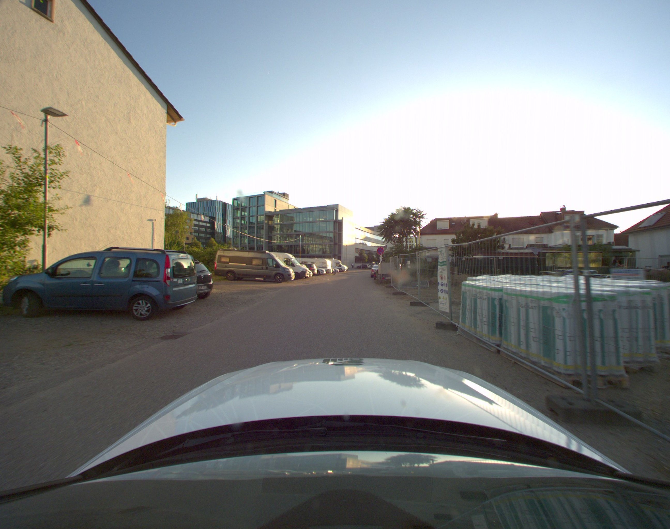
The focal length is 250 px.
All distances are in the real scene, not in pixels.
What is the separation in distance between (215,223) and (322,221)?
60996 millimetres

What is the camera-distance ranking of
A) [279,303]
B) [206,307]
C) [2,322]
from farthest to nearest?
[279,303] > [206,307] > [2,322]

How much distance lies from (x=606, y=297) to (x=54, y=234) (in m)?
16.3

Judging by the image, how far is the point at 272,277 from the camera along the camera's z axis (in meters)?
20.2

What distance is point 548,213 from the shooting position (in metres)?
34.7

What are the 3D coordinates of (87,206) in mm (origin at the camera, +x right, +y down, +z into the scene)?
(-10808, -2403, 10751)

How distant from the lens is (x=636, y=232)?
31.7 m

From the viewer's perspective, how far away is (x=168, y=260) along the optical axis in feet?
22.1

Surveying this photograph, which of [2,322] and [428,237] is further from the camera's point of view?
[428,237]

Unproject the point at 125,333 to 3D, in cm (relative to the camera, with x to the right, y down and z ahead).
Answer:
(-464, 151, 543)

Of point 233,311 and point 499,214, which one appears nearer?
point 233,311

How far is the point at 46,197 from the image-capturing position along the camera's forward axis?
944cm

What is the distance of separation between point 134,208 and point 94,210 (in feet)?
5.51

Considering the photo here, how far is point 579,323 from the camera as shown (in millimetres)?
3080

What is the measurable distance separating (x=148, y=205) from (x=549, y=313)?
16.6 metres

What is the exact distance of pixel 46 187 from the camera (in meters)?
8.35

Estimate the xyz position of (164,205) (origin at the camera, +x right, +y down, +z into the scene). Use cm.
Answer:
(-980, -315, 1398)

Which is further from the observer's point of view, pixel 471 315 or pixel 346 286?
pixel 346 286

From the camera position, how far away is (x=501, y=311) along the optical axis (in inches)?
166

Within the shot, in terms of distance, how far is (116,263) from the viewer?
22.4ft

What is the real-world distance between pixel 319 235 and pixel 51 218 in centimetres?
7067

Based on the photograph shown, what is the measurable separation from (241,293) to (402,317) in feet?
27.4

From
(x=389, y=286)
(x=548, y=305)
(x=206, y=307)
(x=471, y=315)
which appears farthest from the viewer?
(x=389, y=286)
